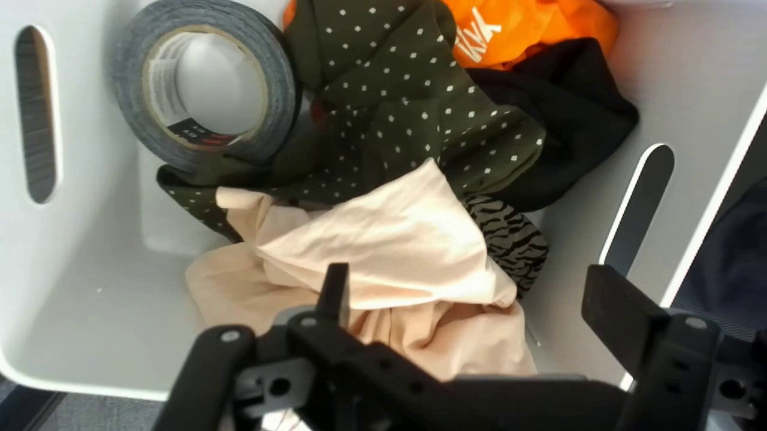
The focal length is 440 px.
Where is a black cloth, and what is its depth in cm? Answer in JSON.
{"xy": [580, 114], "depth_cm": 29.6}
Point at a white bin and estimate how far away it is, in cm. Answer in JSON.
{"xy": [78, 269], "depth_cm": 32.7}
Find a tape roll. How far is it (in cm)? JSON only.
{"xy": [132, 78], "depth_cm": 29.3}
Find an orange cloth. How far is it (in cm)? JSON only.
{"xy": [539, 24], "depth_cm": 29.0}
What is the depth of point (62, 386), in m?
0.293
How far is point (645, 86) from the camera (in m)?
0.287
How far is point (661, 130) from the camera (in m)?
0.269
